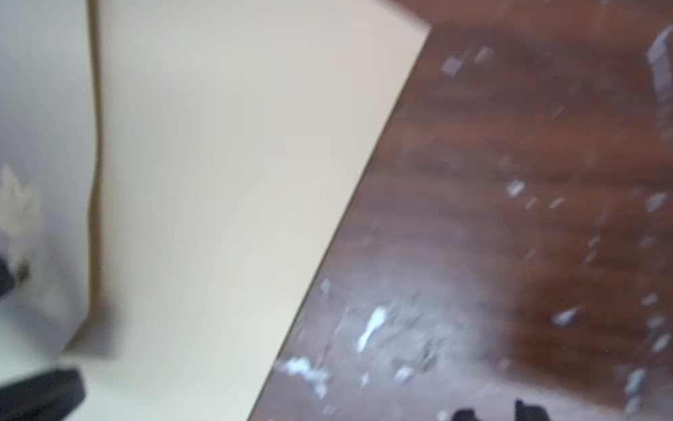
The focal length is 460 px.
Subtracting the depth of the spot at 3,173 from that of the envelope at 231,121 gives -0.040 m.
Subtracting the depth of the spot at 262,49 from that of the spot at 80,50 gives 0.028 m.
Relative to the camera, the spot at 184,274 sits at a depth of 0.159 m.
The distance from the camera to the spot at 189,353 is 0.162 m.
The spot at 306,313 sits 0.143 m from the camera.
